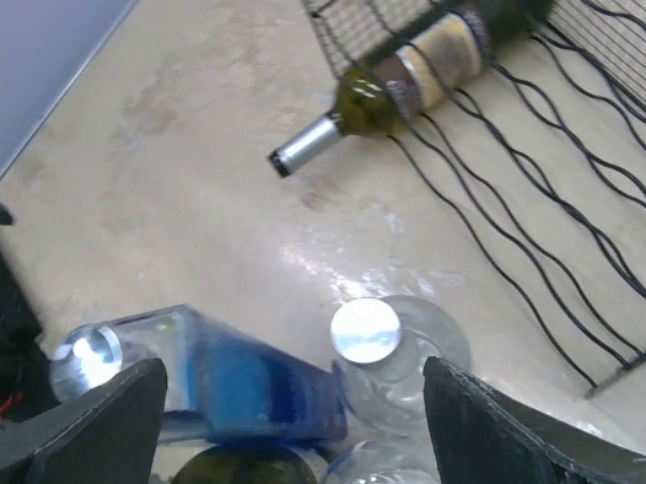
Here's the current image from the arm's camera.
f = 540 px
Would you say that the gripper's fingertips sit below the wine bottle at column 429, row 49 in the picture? Yes.
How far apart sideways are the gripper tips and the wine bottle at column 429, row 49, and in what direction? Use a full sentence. The side offset from the fingertips to the wine bottle at column 429, row 49 works out to 11.8 cm to the right.
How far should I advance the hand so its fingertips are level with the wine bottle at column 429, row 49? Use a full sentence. The axial distance from the jaws to the wine bottle at column 429, row 49 is 39.3 cm.
